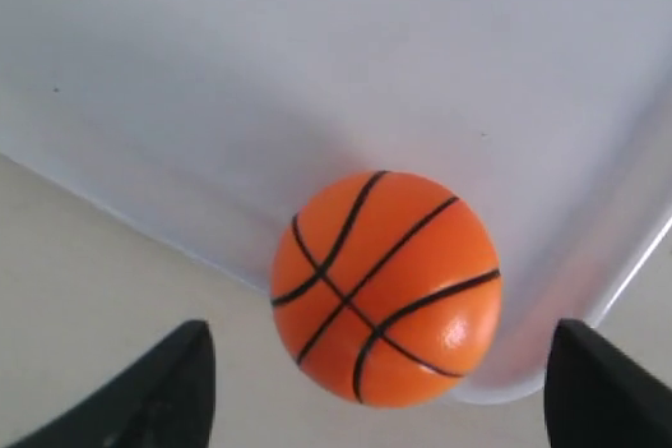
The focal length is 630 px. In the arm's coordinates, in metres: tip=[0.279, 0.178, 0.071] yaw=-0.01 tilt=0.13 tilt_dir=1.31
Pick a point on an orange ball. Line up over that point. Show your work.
Orange ball: at (385, 290)
Spot straight below the gripper: (380, 326)
Gap right in the picture ≈ 0.001 m
Gap up in the picture ≈ 0.008 m
Picture right, in the arm's axes = (cos(yaw), sin(yaw)) = (cos(-0.01), sin(-0.01)) = (1.000, -0.010)
Picture up, in the arm's axes = (-sin(yaw), cos(yaw)) = (0.010, 1.000)
Move = gap right × picture right + gap up × picture up = 0.001 × (1.000, -0.010) + 0.008 × (0.010, 1.000) = (0.001, 0.008) m
Target = tip + move = (0.279, 0.178) + (0.001, 0.008) = (0.280, 0.186) m
Length of the move = √(0.001² + 0.008²) = 0.008 m
Lined up before the move (within 0.02 m)? 0.008 < 0.02, so yes
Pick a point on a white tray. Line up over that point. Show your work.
White tray: at (364, 60)
Spot straight below the gripper: (380, 326)
Gap right in the picture ≈ -0.004 m
Gap up in the picture ≈ 0.056 m
Picture right, in the arm's axes = (cos(yaw), sin(yaw)) = (cos(-0.01), sin(-0.01)) = (1.000, -0.010)
Picture up, in the arm's axes = (-sin(yaw), cos(yaw)) = (0.010, 1.000)
Move = gap right × picture right + gap up × picture up = -0.004 × (1.000, -0.010) + 0.056 × (0.010, 1.000) = (-0.003, 0.056) m
Target = tip + move = (0.279, 0.178) + (-0.003, 0.056) = (0.276, 0.234) m
Length of the move = √((-0.003)² + 0.056²) = 0.056 m
Lined up before the move (within 0.02 m)? 0.056 ≥ 0.02, so no
